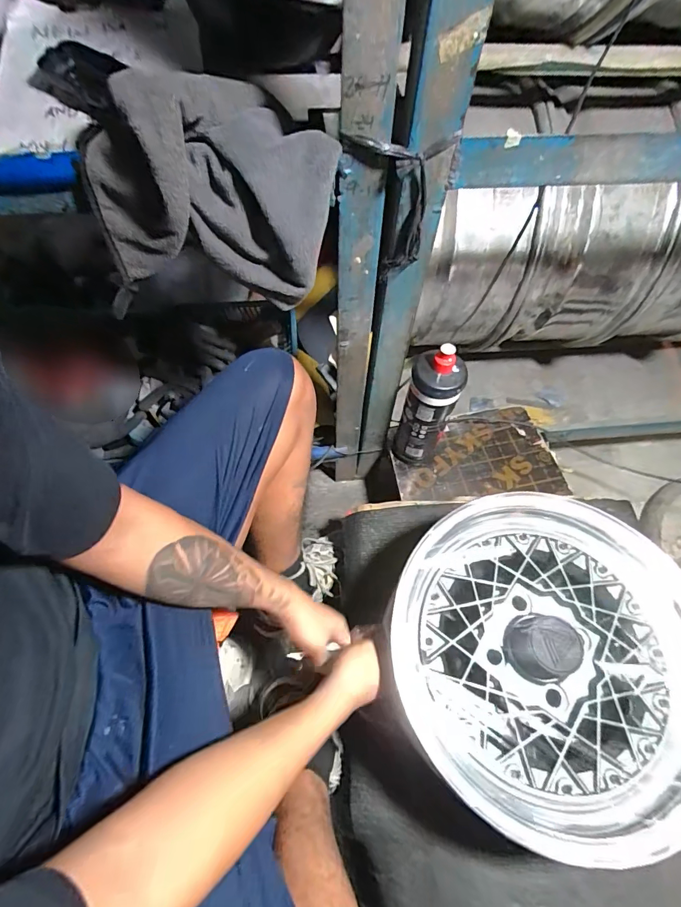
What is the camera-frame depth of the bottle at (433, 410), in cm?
69.4
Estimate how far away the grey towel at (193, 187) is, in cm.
39.0
